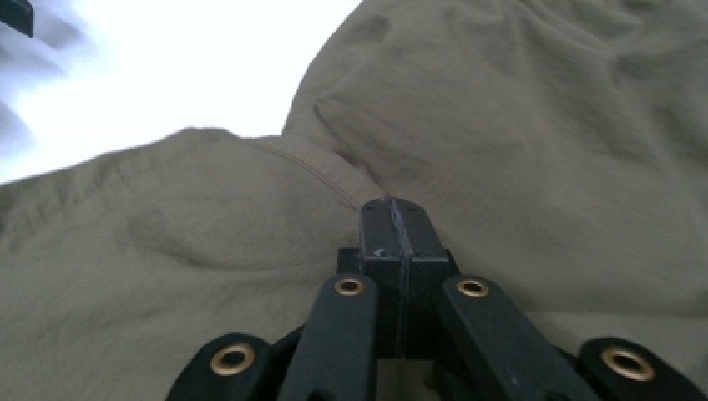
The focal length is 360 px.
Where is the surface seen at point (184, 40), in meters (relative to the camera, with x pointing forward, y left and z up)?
(0.265, 0.124, 0.117)

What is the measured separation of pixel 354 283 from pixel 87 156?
0.224 metres

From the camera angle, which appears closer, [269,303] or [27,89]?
[269,303]

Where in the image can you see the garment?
(318, 171)

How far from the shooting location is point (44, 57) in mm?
269

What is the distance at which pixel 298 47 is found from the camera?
0.252 m

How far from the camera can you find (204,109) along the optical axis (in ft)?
0.756

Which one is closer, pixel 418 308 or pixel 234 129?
pixel 418 308

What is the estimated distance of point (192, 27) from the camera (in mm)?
272

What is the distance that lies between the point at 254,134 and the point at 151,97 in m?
0.084

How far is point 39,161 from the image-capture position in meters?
0.221

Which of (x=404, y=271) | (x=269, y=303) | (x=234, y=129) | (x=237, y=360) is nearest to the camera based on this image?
(x=237, y=360)

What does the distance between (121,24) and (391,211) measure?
294 mm

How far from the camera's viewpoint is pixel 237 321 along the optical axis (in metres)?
0.146

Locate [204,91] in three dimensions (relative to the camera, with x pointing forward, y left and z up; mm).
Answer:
(239, 98, 72)

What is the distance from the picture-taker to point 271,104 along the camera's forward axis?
228 mm

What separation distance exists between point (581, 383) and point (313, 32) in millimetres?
262

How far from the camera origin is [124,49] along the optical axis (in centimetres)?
26.6
